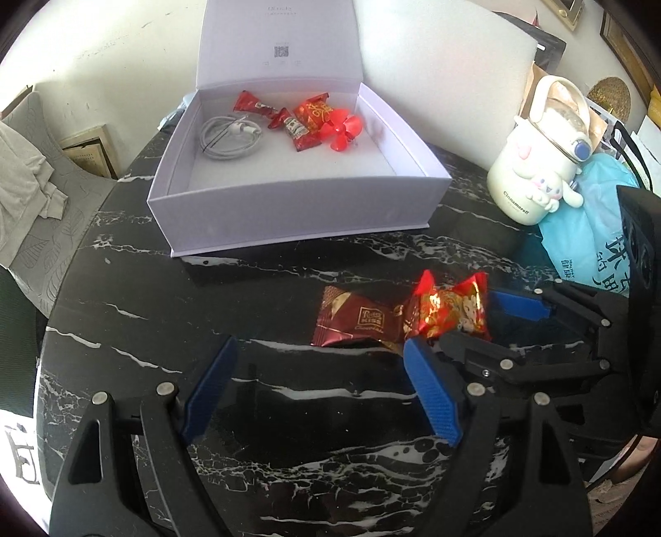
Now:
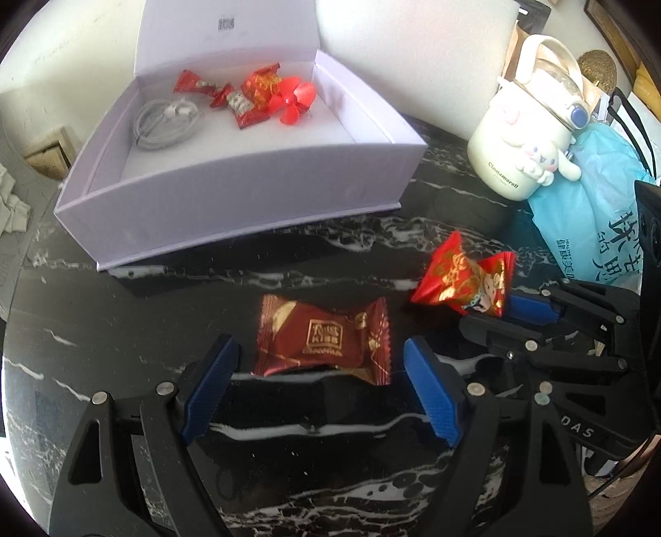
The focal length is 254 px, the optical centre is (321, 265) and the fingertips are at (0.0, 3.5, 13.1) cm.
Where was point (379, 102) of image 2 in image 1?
[415, 138]
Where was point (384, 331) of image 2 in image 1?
[415, 319]
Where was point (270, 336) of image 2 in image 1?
[329, 316]
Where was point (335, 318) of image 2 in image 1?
[379, 307]
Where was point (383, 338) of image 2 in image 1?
[414, 324]
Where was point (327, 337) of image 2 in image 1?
[373, 319]
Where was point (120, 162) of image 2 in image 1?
[188, 167]
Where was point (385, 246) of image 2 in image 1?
[416, 257]
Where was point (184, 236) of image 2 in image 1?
[256, 237]
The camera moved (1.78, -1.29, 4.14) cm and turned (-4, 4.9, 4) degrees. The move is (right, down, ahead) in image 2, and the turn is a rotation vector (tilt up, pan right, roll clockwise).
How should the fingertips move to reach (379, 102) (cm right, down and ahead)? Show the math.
Same point in image 1: (415, 138)
Lens distortion: too large to triangulate
Depth by eye ≈ 16.2 cm
Right of the camera ≈ 4.4 cm
Down from the camera ≈ -12.5 cm
From the fingertips = (right, down, depth) − fingertips = (4.4, -12.5, 16.2) − (0.0, 3.5, 13.1) = (4.4, -16.0, 3.1) cm
Would the fingertips close on that exact spot? no
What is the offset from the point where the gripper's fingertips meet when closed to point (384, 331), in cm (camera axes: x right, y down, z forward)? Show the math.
Same point in image 1: (415, 319)
Lens distortion: small
With the camera's turn undone = (415, 319) rotated by (4, -4.9, -4) degrees = (393, 294)
Shift in y = 294 − 331 = -37 px
Pixels from centre = 294 − 265 = 29 px
Depth = (focal length × move down − pixels from centre × move ahead) ÷ shift = (254 × (-1.29) − 29 × 4.14) ÷ (-37) = (-327.66 − 120.06) ÷ (-37) = -447.72 ÷ (-37) = 12.1 cm
Right of the camera ≈ 3.1 cm
Down from the camera ≈ 3.3 cm
From the fingertips = (right, down, depth) − fingertips = (3.1, 3.3, 12.1) − (0.0, 3.5, 13.1) = (3.1, -0.2, -1.0) cm
Would the fingertips close on that exact spot? maybe
